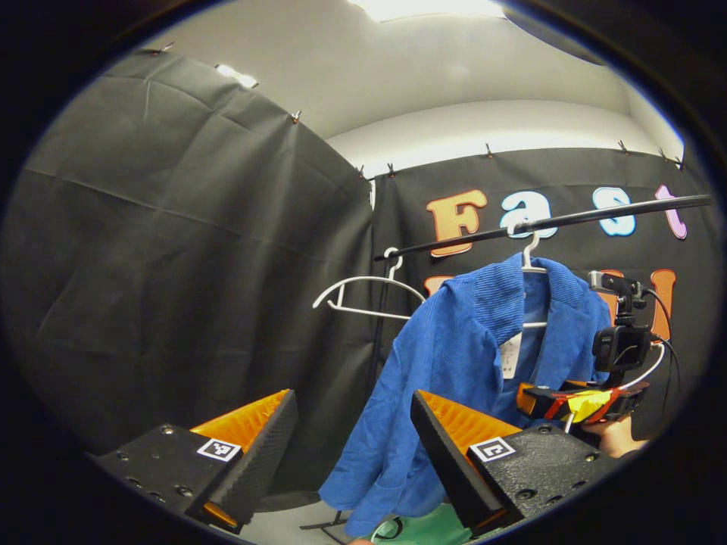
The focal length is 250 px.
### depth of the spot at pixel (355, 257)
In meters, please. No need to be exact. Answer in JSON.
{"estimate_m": 1.10}

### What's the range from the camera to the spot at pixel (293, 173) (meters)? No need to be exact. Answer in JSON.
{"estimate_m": 0.80}

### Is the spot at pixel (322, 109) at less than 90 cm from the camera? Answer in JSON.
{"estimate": false}

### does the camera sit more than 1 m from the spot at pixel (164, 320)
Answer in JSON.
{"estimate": false}

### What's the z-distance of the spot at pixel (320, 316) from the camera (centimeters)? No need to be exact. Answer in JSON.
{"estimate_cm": 87}

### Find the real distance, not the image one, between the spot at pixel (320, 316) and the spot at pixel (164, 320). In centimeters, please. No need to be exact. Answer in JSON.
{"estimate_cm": 55}

